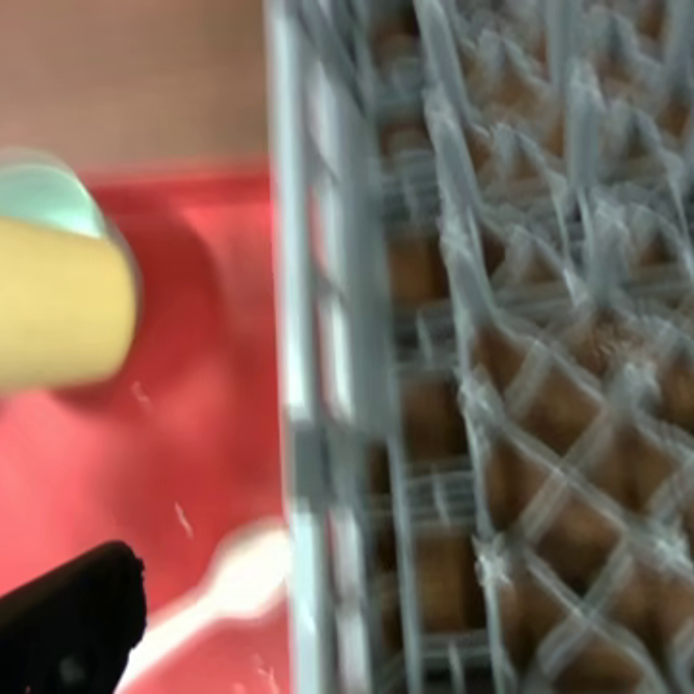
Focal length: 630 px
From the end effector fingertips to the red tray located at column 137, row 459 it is 28 centimeters.
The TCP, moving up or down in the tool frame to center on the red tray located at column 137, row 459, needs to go 12 centimeters down.
